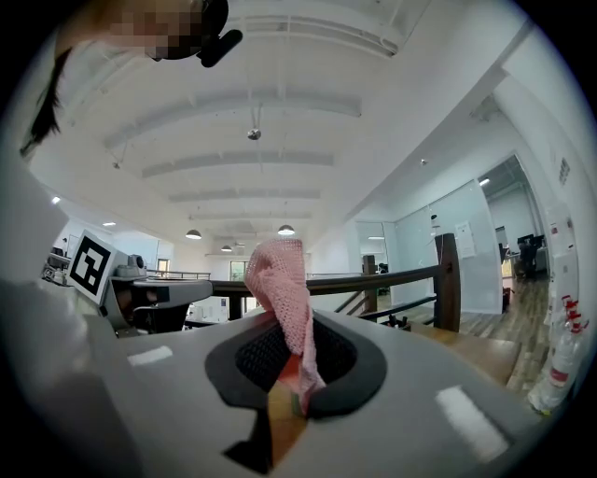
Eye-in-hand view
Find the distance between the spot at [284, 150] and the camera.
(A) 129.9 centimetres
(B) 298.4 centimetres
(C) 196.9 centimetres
B

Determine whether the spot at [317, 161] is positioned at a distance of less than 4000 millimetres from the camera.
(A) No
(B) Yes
B

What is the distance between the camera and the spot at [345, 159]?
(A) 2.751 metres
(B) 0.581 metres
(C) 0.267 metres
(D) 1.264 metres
A

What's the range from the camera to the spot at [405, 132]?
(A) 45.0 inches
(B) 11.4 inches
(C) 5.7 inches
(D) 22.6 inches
A

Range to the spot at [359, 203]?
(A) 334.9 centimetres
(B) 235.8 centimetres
B

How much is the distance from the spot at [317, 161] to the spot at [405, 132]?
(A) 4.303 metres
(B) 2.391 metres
B

